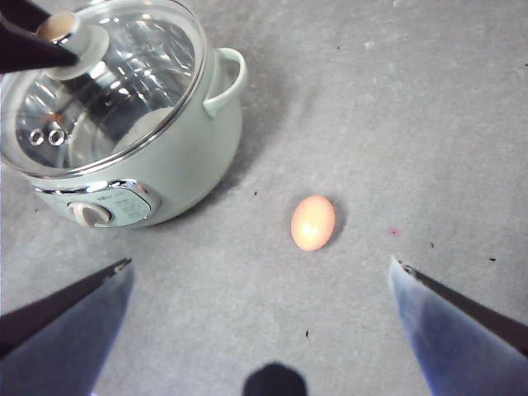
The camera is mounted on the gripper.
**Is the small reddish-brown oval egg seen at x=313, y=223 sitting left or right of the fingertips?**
right

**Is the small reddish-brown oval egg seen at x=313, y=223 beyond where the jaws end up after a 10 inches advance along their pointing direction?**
nope

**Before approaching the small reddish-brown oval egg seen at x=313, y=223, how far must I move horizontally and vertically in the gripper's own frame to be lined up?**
right by 1.7 inches / down by 3.3 inches

